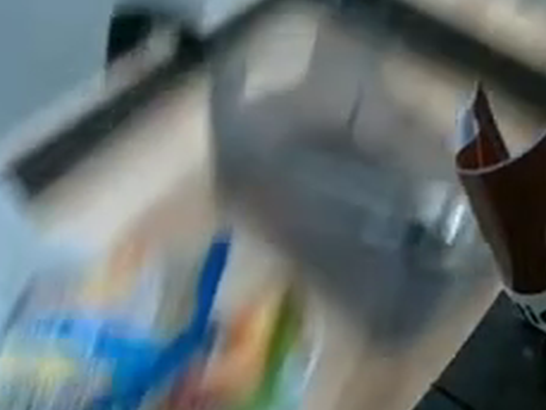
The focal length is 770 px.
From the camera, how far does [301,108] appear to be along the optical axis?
56.3cm

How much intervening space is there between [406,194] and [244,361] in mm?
262

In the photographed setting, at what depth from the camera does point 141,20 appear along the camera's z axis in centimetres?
59.2

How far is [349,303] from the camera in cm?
46.8

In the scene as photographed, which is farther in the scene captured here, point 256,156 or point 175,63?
point 175,63

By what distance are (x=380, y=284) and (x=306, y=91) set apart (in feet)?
0.54

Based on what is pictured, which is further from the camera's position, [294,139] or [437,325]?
[294,139]

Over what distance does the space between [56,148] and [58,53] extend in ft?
4.83

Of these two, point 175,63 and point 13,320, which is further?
point 175,63

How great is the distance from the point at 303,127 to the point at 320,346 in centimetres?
18.3

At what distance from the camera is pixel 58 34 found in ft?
6.42

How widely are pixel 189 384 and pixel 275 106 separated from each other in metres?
0.26

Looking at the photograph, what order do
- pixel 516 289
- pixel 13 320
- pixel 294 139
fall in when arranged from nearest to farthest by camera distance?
pixel 516 289 < pixel 13 320 < pixel 294 139

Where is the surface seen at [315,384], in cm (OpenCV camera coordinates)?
(2.6, 10.1, 44.2)

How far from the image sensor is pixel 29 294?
45.0cm

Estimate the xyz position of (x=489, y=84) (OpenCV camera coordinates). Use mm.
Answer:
(187, -105, 649)

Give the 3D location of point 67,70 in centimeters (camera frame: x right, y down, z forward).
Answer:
(-44.2, -30.4, 188.2)

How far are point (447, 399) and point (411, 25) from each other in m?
0.65

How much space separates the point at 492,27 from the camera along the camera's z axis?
712mm

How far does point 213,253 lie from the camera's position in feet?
1.18

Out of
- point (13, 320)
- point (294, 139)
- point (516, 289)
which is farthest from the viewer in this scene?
point (294, 139)

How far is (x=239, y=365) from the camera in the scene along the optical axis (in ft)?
1.05

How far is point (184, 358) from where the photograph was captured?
12.83 inches
